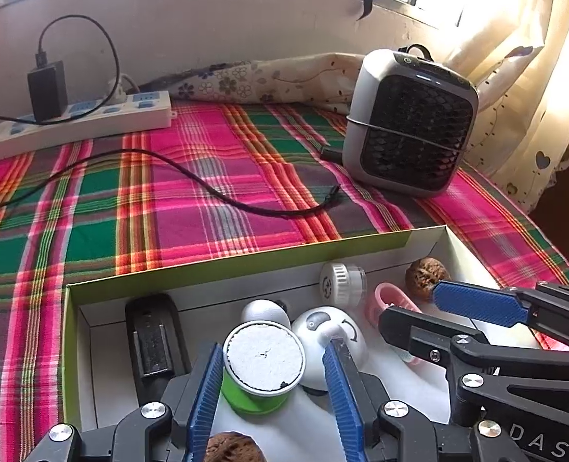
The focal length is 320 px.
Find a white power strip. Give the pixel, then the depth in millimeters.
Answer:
[76,127], 289 millimeters

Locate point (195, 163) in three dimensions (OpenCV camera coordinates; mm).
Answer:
(-81, -63, 282)

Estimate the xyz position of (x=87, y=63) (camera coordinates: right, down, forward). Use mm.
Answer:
(-274, -248, 348)

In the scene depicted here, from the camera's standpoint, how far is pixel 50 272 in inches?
6.44

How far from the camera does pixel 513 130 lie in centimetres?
57.5

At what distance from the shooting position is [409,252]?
210mm

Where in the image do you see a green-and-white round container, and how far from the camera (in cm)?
(264,364), 11.6 cm

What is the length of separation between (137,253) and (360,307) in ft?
0.467

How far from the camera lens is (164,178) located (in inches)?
10.09

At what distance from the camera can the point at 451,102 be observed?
0.778 feet

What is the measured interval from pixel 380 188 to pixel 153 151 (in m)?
0.225

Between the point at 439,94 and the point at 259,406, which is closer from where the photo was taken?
the point at 259,406

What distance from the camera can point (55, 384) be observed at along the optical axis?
0.375ft

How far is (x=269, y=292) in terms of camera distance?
0.177 metres

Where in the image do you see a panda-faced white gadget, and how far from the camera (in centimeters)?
(343, 329), 14.3 centimeters

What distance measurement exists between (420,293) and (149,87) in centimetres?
42.7

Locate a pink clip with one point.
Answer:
[390, 301]

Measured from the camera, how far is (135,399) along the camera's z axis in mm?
120

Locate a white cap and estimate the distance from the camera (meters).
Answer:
(342, 281), 0.164 meters

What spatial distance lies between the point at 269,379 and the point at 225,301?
0.209ft

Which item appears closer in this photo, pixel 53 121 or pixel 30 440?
pixel 30 440

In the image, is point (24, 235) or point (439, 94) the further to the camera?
point (439, 94)

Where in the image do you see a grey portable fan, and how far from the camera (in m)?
[411, 121], 0.255 m
